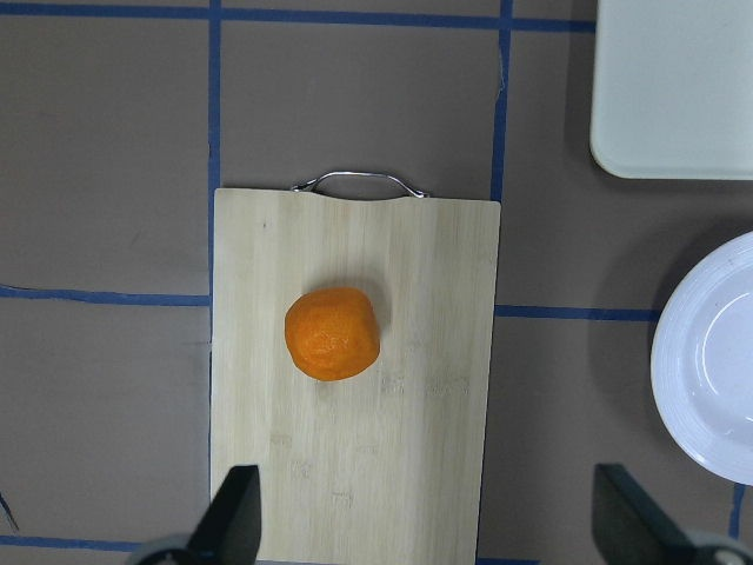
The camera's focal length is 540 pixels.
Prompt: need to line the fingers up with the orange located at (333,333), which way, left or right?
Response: left

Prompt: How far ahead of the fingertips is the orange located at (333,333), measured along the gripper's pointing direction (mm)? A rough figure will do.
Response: 252 mm

